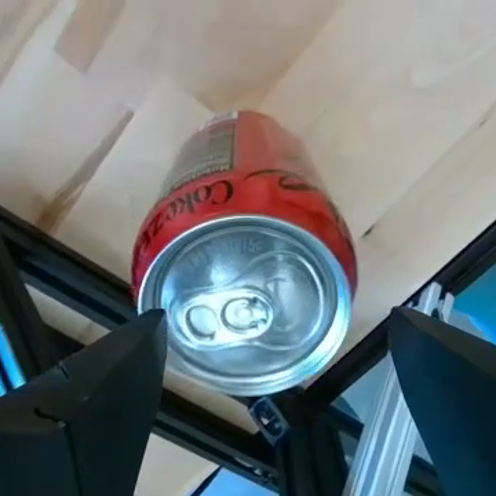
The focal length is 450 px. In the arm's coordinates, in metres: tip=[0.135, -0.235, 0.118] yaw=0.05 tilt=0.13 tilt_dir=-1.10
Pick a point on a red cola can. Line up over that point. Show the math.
Red cola can: at (245, 298)
Going straight down, the gripper lands at: (281, 325)
Error right in the image ≈ -0.009 m
Error up in the image ≈ 0.007 m
Image right, in the arm's axes = (cos(yaw), sin(yaw)) = (cos(0.05), sin(0.05)) = (0.999, 0.050)
Image up, in the arm's axes = (-sin(yaw), cos(yaw)) = (-0.050, 0.999)
Move = error right * image right + error up * image up = -0.009 * (0.999, 0.050) + 0.007 * (-0.050, 0.999) = (-0.009, 0.007) m
Goal = tip + move = (0.135, -0.235) + (-0.009, 0.007) = (0.126, -0.228) m
Distance to move = sqrt((-0.009)^2 + 0.007^2) = 0.011 m
Lined up before the move (within 0.02 m)? 0.011 < 0.02, so yes
